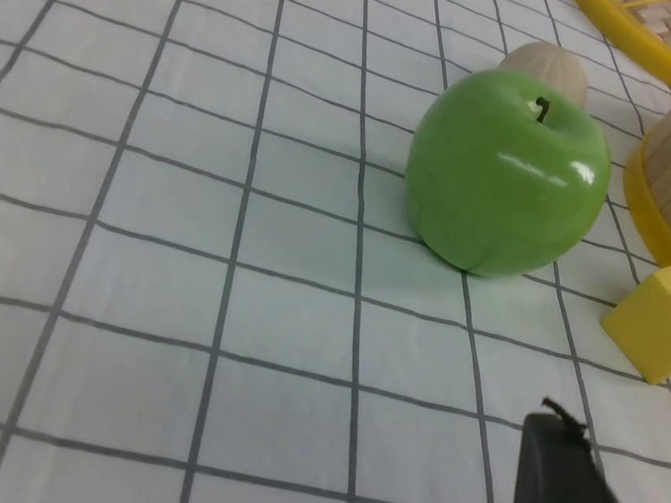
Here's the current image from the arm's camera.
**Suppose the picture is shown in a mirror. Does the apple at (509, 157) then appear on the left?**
yes

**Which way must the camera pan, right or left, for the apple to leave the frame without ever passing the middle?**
left

